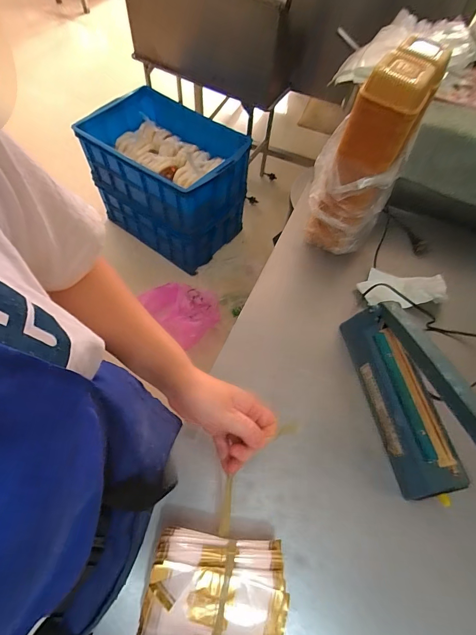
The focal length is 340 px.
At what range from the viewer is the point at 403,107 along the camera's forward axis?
1.559 feet

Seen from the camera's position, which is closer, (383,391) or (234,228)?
(383,391)

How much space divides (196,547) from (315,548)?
183 millimetres

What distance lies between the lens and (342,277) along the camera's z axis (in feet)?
2.333

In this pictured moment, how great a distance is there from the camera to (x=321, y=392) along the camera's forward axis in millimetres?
595

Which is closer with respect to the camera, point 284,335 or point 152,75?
point 284,335

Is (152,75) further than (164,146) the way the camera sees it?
Yes

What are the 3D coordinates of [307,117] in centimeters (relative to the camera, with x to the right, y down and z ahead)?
(46.0, -132.9, 223.9)

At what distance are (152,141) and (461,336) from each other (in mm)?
1409

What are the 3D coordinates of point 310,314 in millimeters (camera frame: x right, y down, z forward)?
(149, -6, 693)

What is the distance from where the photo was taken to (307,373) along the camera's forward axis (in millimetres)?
621

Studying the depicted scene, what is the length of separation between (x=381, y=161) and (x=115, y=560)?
637 mm

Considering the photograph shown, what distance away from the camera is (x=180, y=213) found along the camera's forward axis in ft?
4.350

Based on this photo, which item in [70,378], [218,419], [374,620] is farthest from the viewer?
[374,620]

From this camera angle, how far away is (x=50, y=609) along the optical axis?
0.812ft

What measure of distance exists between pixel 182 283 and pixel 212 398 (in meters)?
1.293

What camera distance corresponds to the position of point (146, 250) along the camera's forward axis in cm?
169.3

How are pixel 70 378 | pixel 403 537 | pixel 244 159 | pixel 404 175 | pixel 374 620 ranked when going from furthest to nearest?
pixel 244 159, pixel 404 175, pixel 403 537, pixel 374 620, pixel 70 378

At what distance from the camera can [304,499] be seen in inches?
20.00

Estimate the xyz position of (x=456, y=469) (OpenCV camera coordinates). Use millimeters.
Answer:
(295, 205, 454)

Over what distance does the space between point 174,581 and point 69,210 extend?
0.401m

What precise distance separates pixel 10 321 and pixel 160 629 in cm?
39.3

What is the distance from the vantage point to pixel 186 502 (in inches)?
19.07
